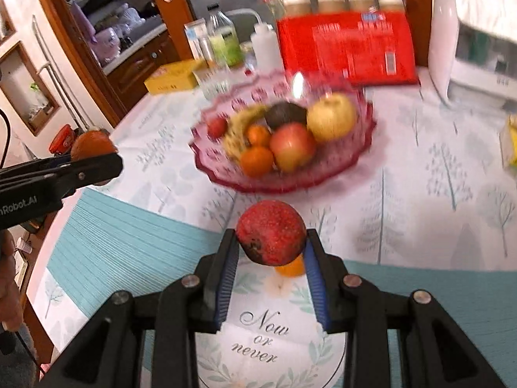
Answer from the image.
Moving your eyes downward from the top of the picture, which do you hit first: the round printed emblem near [265, 333] or the speckled red fruit near [271, 232]? the speckled red fruit
Cropping away the upper part of the picture bit by bit, which of the speckled red fruit near [271, 232] or the round printed emblem near [265, 333] is the last to remain? the round printed emblem
